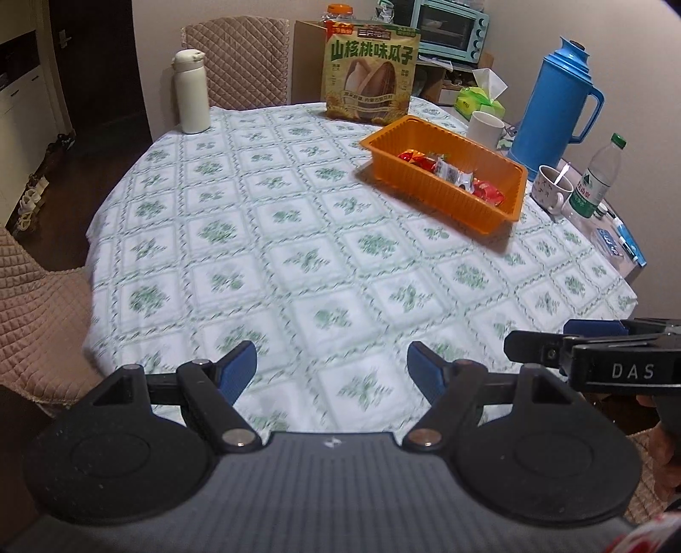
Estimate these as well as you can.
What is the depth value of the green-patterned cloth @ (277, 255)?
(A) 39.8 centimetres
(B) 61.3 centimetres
(A)
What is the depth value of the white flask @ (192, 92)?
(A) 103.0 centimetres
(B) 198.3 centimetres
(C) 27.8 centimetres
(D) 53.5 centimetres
(D)
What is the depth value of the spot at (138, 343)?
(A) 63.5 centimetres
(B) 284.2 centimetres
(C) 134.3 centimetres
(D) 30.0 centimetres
(D)
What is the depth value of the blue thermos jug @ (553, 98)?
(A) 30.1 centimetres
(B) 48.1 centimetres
(B)
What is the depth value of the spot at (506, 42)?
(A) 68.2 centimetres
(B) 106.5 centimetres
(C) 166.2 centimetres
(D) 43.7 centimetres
(B)
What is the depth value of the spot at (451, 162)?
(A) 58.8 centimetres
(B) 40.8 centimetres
(A)
